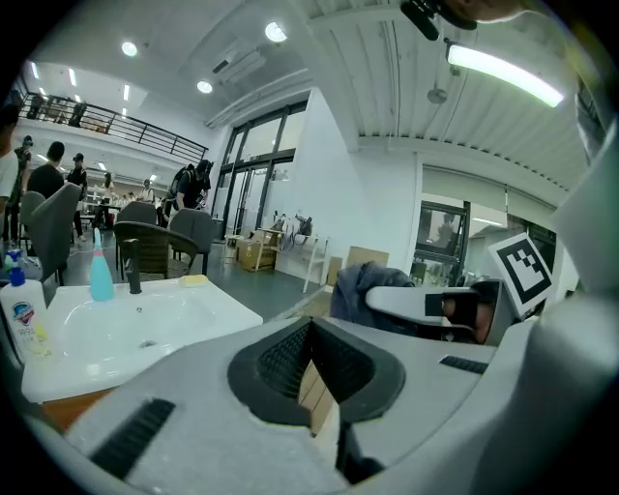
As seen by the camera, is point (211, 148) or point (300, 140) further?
point (211, 148)

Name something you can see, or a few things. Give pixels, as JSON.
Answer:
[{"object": "railed mezzanine", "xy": [107, 121]}]

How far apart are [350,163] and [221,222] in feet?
13.12

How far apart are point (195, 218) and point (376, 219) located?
2.34 m

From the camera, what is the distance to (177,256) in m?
1.39

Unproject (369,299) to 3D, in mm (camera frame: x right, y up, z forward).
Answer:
(64, -58, 142)

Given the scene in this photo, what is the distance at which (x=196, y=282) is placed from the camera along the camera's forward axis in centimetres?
48.9

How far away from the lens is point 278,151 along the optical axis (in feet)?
11.19

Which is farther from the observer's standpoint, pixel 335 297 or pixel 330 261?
pixel 330 261

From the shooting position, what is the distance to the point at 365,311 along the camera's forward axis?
14.6 cm

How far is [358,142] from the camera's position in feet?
6.97

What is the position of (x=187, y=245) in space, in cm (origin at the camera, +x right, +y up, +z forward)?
(-66.4, -0.3, 66.4)

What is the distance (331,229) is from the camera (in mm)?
2457

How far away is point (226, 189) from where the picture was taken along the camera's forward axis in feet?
14.25

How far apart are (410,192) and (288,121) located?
3807 millimetres

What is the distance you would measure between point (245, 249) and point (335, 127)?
2.93 metres

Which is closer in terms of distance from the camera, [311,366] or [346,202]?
[311,366]

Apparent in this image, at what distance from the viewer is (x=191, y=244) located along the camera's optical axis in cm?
68.2
